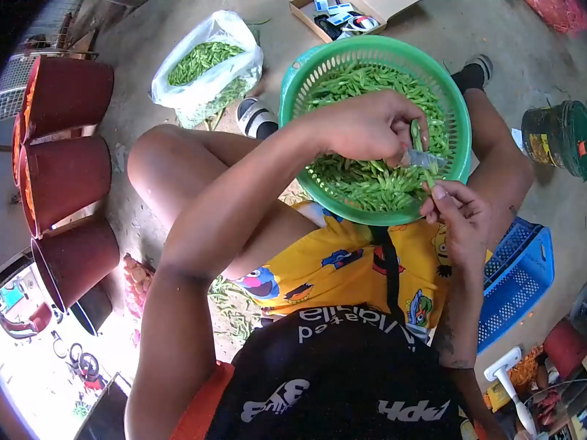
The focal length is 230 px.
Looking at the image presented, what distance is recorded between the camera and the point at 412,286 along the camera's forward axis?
32.9cm

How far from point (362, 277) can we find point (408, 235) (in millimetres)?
138

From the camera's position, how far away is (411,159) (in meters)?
0.238

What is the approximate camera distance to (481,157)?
364 mm

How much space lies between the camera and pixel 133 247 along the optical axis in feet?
3.231

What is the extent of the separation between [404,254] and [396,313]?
0.395ft

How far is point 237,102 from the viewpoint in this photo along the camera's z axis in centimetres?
69.8

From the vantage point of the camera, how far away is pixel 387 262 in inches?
13.98

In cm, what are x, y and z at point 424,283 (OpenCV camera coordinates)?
(22.4, 11.0, 33.0)

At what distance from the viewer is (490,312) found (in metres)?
0.617

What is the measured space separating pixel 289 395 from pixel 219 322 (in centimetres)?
108.2

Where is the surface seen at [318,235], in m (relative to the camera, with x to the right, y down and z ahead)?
(0.044, 0.026, 0.388)

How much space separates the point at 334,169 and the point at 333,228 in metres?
0.112

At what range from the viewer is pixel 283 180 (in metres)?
0.233

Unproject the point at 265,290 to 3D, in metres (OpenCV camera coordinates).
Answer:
(-0.047, 0.114, 0.354)

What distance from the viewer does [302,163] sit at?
0.744 ft

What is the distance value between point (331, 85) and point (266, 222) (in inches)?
10.52
